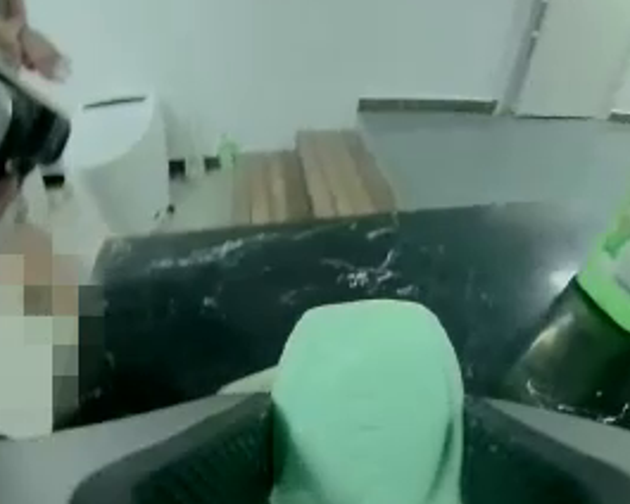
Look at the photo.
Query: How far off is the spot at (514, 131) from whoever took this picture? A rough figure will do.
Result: 1.9 metres
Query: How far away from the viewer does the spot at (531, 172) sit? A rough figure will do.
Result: 1.7 metres
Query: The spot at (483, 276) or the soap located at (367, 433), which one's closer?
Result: the soap located at (367, 433)
